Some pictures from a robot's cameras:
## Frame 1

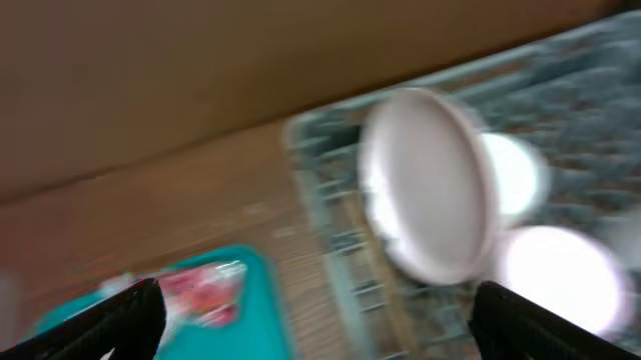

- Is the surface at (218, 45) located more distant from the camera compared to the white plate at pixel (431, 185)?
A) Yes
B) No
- A)
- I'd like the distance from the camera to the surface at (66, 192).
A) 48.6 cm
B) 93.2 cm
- A)
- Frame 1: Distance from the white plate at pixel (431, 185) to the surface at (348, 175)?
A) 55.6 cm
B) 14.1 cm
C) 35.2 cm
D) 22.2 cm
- B)
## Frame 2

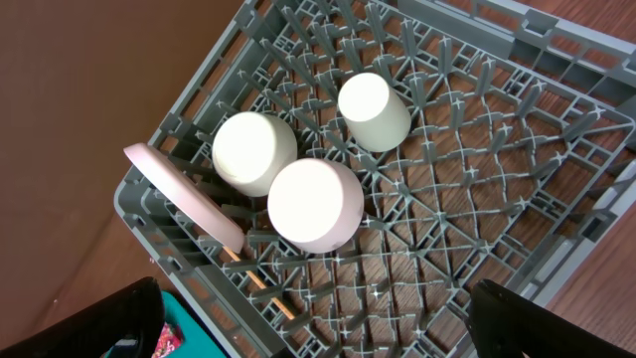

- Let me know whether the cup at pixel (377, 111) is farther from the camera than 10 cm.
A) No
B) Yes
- B)
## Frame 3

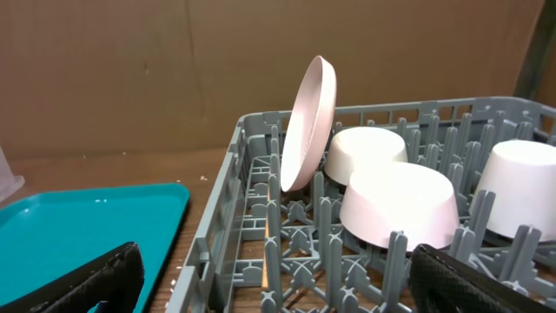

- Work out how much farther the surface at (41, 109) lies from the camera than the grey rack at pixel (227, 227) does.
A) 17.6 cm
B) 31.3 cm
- B)
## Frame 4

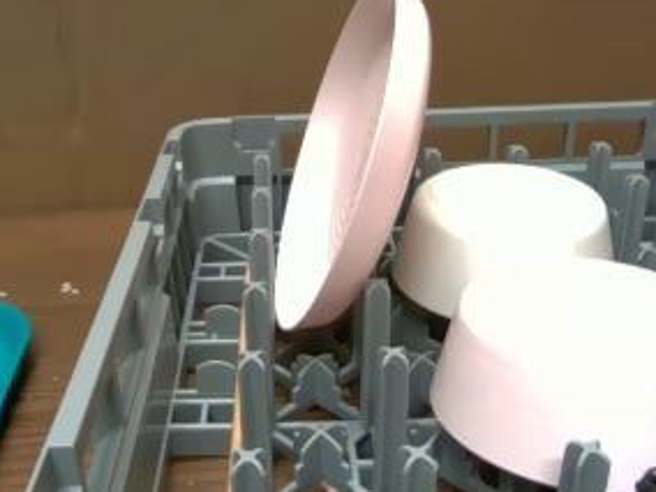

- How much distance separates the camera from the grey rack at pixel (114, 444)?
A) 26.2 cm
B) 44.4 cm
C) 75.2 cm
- A)
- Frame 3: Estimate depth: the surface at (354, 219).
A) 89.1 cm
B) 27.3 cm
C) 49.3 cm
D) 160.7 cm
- B)
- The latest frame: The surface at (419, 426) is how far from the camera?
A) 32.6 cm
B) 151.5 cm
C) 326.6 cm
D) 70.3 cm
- A)
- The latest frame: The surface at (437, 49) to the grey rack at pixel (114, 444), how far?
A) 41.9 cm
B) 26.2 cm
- A)
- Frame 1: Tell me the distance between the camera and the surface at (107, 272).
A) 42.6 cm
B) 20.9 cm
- A)
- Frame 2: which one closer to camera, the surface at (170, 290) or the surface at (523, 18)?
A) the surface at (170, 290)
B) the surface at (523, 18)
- B)
